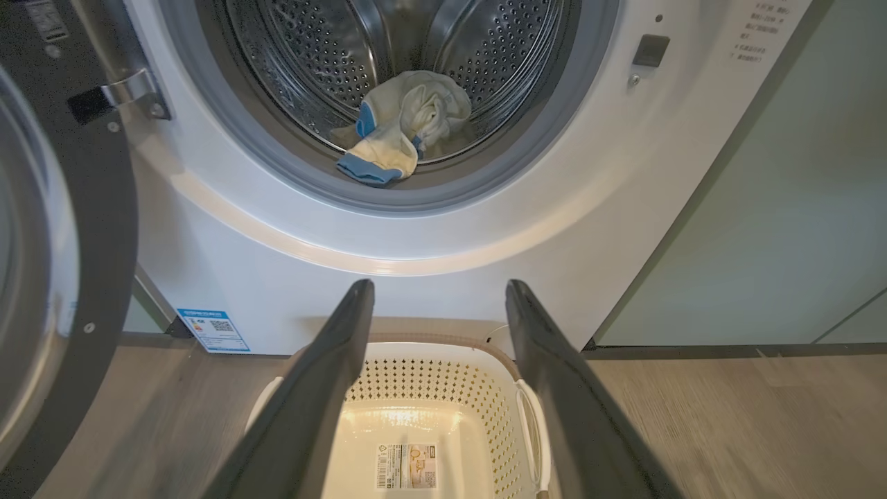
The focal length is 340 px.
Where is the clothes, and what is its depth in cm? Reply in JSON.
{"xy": [405, 131], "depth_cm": 42.0}
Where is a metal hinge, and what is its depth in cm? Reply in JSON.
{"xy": [131, 97], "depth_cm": 25.0}
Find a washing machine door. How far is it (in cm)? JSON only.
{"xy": [97, 229], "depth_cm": 23.8}
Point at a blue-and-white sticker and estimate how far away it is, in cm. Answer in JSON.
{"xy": [211, 331], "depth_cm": 49.2}
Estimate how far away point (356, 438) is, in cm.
47.9
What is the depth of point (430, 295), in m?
0.434
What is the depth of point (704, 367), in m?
0.614
